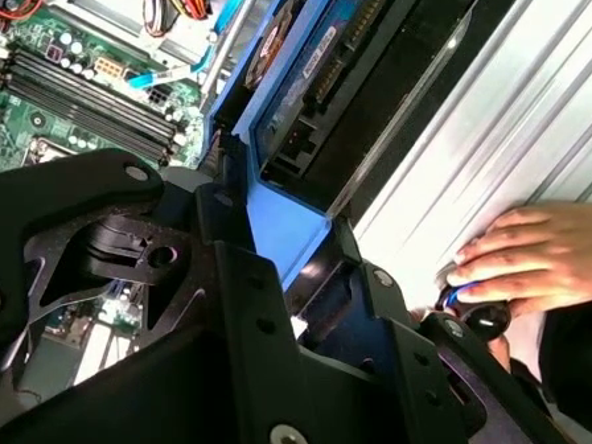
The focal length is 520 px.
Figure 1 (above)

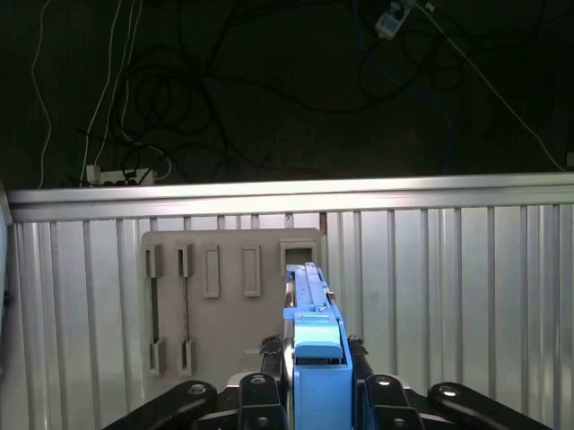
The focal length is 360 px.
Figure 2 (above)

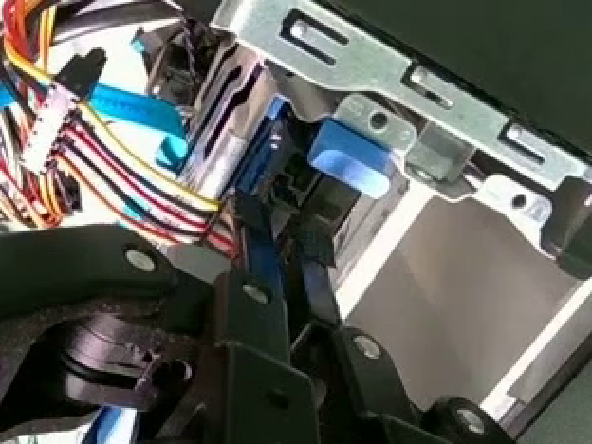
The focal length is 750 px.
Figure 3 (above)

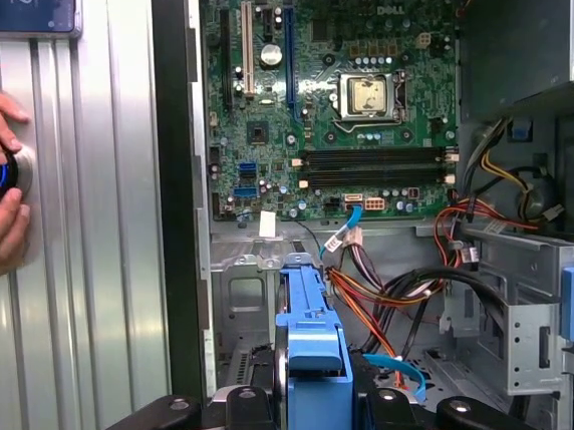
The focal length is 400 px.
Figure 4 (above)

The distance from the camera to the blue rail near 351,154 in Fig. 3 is 0.155 m.
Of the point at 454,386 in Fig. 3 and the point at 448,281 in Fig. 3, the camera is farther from the point at 448,281 in Fig. 3.
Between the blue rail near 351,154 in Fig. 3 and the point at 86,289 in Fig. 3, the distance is 0.074 m.
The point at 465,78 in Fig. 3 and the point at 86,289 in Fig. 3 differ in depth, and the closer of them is the point at 86,289 in Fig. 3.
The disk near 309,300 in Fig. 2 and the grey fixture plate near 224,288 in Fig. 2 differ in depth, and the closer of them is the disk.
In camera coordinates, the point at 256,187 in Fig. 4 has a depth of 0.390 m.
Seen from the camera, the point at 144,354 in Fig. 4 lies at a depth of 0.417 m.
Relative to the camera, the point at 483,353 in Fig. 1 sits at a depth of 0.120 m.
